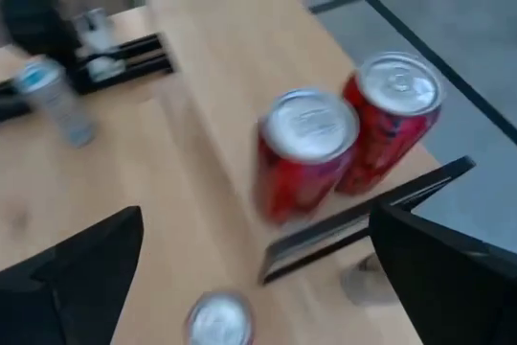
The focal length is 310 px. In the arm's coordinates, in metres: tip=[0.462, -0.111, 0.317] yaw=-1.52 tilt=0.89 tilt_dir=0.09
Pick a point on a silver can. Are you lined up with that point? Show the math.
Silver can: pixel (219, 321)
Where the gripper would land if lowered vertically: (250, 318)
Gap right in the picture ~ -0.029 m
Gap up in the picture ~ -0.014 m
Picture right, in the arm's axes = (cos(yaw), sin(yaw)) = (cos(-1.52), sin(-1.52)) = (0.051, -0.999)
Picture up, in the arm's axes = (-sin(yaw), cos(yaw)) = (0.999, 0.051)
Move = gap right * picture right + gap up * picture up = -0.029 * (0.051, -0.999) + (-0.014) * (0.999, 0.051) = (-0.015, 0.028) m
Goal = tip + move = (0.462, -0.111) + (-0.015, 0.028) = (0.447, -0.083) m
Distance to move = sqrt((-0.015)**2 + 0.028**2) = 0.032 m
Lined up (within 0.02 m)? 0.032 >= 0.02, so no
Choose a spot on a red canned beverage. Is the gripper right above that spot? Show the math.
Red canned beverage: pixel (393, 90)
Where the gripper would land if lowered vertically: (250, 318)
Gap right in the picture ~ 0.091 m
Gap up in the picture ~ 0.104 m
Picture right, in the arm's axes = (cos(yaw), sin(yaw)) = (cos(-1.52), sin(-1.52)) = (0.051, -0.999)
Picture up, in the arm's axes = (-sin(yaw), cos(yaw)) = (0.999, 0.051)
Move = gap right * picture right + gap up * picture up = 0.091 * (0.051, -0.999) + 0.104 * (0.999, 0.051) = (0.109, -0.086) m
Goal = tip + move = (0.462, -0.111) + (0.109, -0.086) = (0.571, -0.197) m
Distance to move = sqrt(0.109**2 + (-0.086)**2) = 0.139 m
Lined up (within 0.02 m)? 0.139 >= 0.02, so no
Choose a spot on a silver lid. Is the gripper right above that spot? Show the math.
Silver lid: pixel (310, 126)
Where the gripper would land if lowered vertically: (250, 318)
Gap right in the picture ~ 0.036 m
Gap up in the picture ~ 0.080 m
Picture right, in the arm's axes = (cos(yaw), sin(yaw)) = (cos(-1.52), sin(-1.52)) = (0.051, -0.999)
Picture up, in the arm's axes = (-sin(yaw), cos(yaw)) = (0.999, 0.051)
Move = gap right * picture right + gap up * picture up = 0.036 * (0.051, -0.999) + 0.080 * (0.999, 0.051) = (0.082, -0.032) m
Goal = tip + move = (0.462, -0.111) + (0.082, -0.032) = (0.544, -0.143) m
Distance to move = sqrt(0.082**2 + (-0.032)**2) = 0.088 m
Lined up (within 0.02 m)? 0.088 >= 0.02, so no
